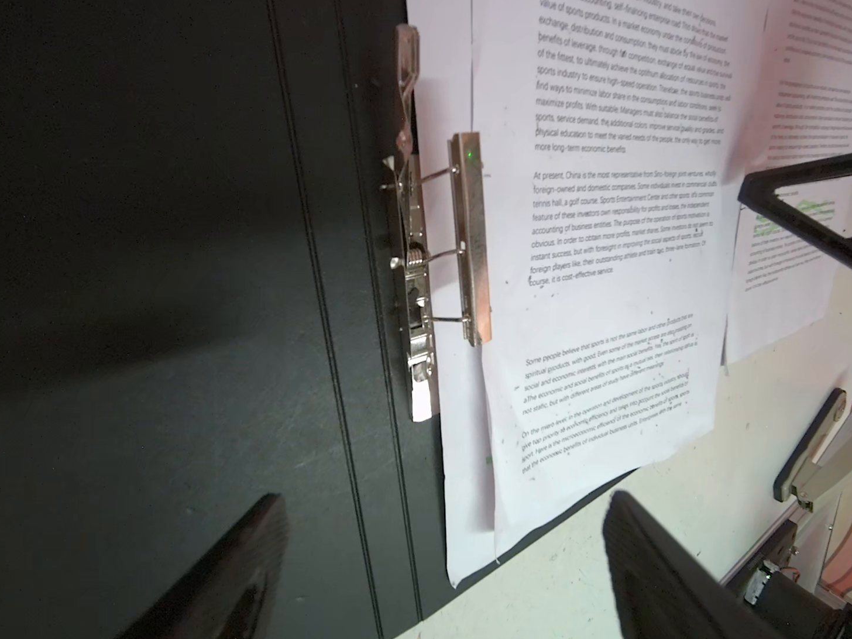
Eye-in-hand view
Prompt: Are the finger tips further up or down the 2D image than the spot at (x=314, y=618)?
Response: up

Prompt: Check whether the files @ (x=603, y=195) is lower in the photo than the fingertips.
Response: no

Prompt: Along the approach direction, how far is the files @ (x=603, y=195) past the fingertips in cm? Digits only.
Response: 13.4

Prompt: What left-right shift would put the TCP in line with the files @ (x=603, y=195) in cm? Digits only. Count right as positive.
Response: +8.4

